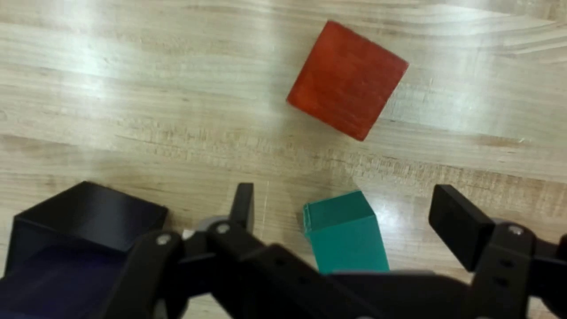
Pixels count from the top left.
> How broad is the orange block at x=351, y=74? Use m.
roughly 0.05 meters
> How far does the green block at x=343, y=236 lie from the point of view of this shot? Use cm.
roughly 20 centimeters
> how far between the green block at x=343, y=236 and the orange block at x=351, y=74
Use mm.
roughly 95 millimeters
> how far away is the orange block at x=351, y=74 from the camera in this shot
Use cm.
roughly 18 centimeters
